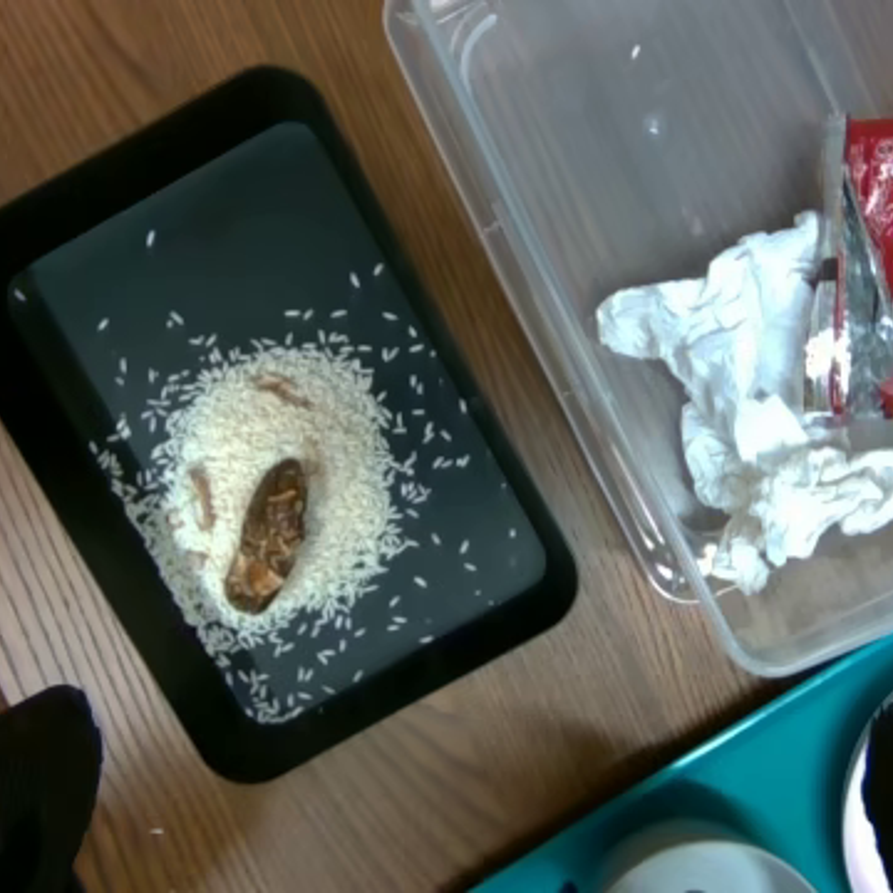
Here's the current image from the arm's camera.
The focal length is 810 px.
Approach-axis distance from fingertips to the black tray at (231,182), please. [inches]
12
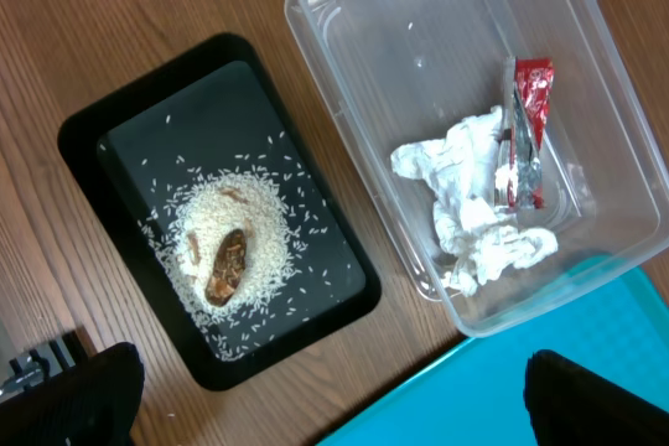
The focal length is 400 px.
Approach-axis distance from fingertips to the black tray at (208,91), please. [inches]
12
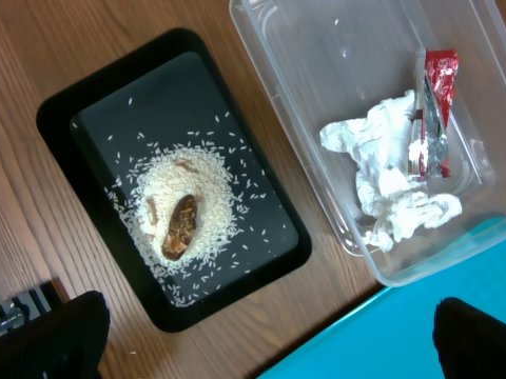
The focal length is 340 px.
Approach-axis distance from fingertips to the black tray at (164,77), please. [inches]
12
